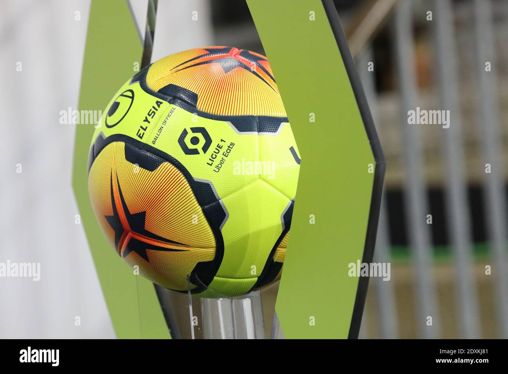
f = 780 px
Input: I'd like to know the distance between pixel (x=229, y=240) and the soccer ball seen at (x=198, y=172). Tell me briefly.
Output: Roughly 66 mm.
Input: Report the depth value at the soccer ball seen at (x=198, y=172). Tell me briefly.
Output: The soccer ball seen at (x=198, y=172) sits about 674 mm away.
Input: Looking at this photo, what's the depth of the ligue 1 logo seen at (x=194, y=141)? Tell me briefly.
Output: Around 675 mm.
